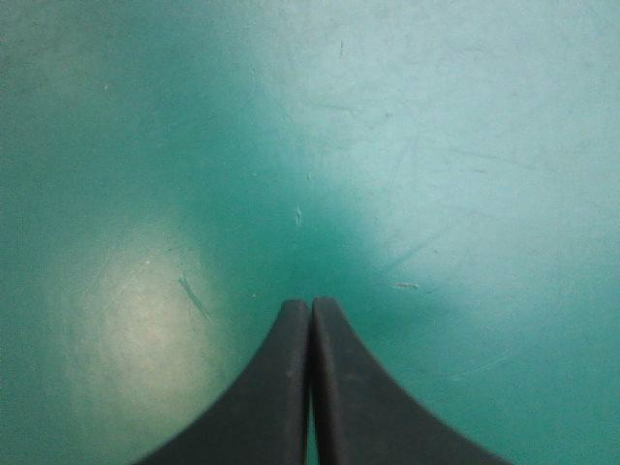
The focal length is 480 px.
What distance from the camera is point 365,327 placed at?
193 mm

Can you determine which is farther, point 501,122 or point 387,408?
point 501,122

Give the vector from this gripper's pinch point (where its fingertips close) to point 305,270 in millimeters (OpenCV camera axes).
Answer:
(-2, -6, 75)

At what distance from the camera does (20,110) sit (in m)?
0.204

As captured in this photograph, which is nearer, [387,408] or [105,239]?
[387,408]

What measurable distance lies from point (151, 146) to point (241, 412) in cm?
15.1

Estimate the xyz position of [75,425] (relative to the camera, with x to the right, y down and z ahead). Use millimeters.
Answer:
(-96, 90, 201)

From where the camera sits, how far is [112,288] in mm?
200

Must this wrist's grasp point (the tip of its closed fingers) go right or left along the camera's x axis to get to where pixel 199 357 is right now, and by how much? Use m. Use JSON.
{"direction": "left", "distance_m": 0.046}

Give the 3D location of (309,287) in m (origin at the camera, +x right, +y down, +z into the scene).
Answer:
(0.001, 0.032, 0.195)

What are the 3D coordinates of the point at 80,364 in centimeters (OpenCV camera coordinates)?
(-9.4, 6.5, 20.1)

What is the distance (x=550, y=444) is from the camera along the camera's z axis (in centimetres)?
18.8

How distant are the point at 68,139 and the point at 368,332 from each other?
14.8 centimetres

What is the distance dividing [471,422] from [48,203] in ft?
0.634

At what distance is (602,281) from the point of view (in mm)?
188

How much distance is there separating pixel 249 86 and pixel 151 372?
0.125m

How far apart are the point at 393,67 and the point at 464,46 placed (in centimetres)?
2.9

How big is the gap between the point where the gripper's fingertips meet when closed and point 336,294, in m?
0.075

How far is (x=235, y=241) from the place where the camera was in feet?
0.647

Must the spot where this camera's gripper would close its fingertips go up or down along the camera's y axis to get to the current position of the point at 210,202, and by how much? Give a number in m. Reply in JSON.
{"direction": "up", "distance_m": 0.034}

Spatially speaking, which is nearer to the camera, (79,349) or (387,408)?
(387,408)

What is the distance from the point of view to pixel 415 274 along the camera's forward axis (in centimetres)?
19.2

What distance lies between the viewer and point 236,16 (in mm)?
198

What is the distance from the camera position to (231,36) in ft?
0.651

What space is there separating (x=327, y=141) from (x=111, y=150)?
0.090 meters
